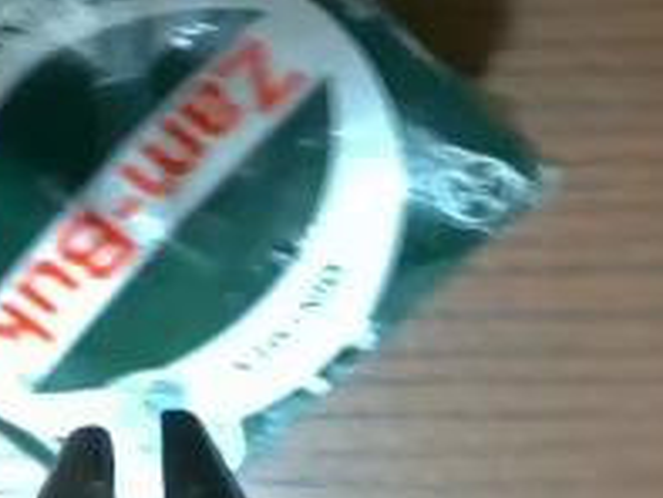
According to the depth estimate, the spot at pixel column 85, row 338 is 0.112 metres from the camera.
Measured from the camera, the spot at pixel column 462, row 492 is 0.164 metres away.
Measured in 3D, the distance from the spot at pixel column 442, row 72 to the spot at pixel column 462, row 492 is 0.073 metres.
